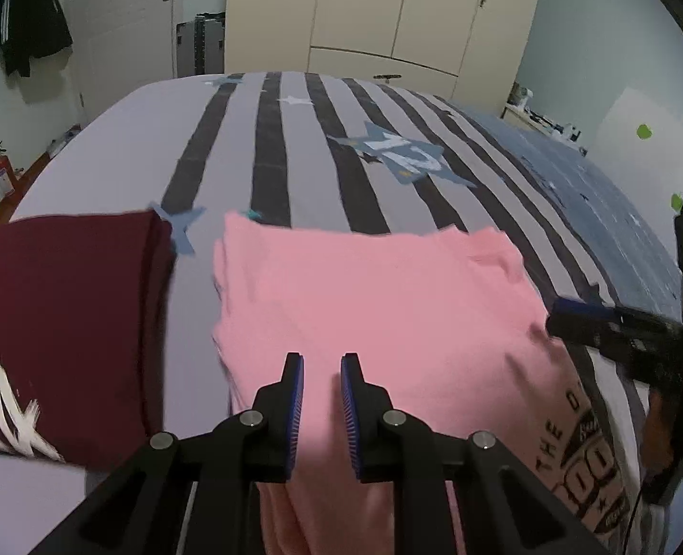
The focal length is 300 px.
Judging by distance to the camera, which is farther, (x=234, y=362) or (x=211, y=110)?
(x=211, y=110)

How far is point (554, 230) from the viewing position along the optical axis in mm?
379

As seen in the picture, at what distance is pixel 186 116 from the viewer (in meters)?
0.403

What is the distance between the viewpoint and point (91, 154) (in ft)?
0.991

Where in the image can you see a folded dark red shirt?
(56, 314)

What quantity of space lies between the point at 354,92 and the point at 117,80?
6.486 feet

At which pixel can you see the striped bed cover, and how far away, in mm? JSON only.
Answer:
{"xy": [272, 152], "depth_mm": 346}

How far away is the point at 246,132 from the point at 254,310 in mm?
328

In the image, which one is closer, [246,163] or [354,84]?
[246,163]

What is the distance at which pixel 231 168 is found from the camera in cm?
30.8

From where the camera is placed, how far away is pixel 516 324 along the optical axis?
183mm

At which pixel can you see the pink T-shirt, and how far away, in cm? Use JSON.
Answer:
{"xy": [377, 314], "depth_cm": 17.0}

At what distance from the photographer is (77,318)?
0.113m

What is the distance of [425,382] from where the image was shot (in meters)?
0.147

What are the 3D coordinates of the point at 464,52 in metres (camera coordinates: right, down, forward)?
(0.715, -1.258, 1.165)

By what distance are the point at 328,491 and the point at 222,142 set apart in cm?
40.5

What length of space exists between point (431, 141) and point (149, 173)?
0.462 metres

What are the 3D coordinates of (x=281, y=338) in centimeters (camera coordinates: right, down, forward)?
(-3.1, 3.2, 14.8)

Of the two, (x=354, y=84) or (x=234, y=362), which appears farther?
(x=354, y=84)

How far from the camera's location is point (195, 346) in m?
0.171
